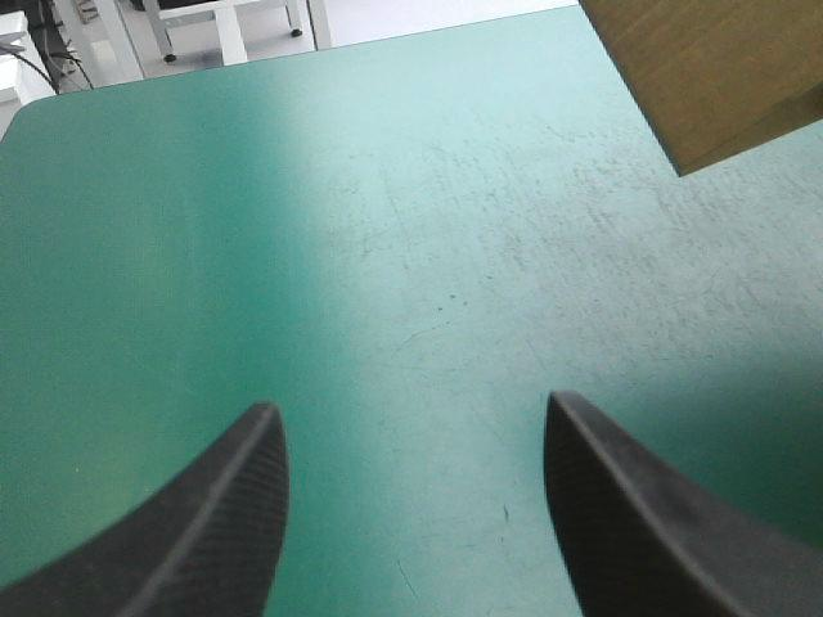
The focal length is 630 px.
To bring the tool in line with the box seen at (720, 71), nudge it right.
Looking down the gripper's axis, the fingertips are behind the box seen at (720, 71) by 6 inches.
In the wrist camera frame, the gripper points at the box seen at (720, 71) by going up.
